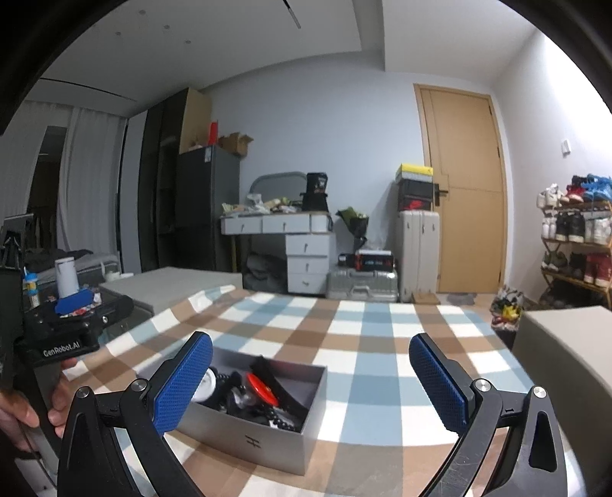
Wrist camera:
**Question:** Say how far point column 297, row 276 is from point column 205, row 293. (Unit: m)
**Answer:** 1.31 m

**Question:** Please compute the straight-line distance between point column 343, row 78 and point column 403, row 220. (Unit: m)
**Answer:** 1.70 m

**Question:** Which is more close to camera, point column 141, row 362 or point column 403, row 220?
**Answer:** point column 141, row 362

**Question:** checking depth order, point column 205, row 293 or point column 371, row 270 nearer the camera?
**Answer:** point column 205, row 293

**Question:** What depth would a depth sensor at the camera report for point column 264, row 174 (m)?
**Answer:** 2.27 m

